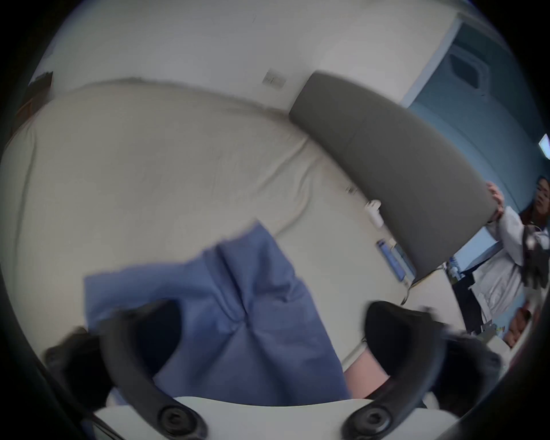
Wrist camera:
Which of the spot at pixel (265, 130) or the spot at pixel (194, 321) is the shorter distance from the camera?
The spot at pixel (194, 321).
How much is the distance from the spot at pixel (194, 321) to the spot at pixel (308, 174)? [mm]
~508 millimeters.
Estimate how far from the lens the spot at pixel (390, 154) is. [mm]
~590 millimeters.
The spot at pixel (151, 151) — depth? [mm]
~258 millimeters.
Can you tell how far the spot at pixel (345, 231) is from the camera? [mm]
~420 millimeters.
